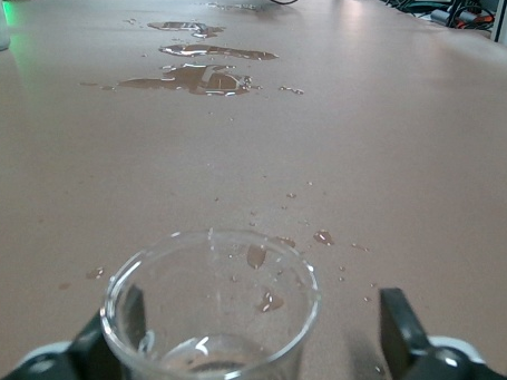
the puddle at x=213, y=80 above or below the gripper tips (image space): above
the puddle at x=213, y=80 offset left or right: left 6.9cm
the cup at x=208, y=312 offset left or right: left 2.0cm
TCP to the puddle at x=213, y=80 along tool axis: 32.2cm
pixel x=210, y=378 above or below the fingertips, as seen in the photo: below
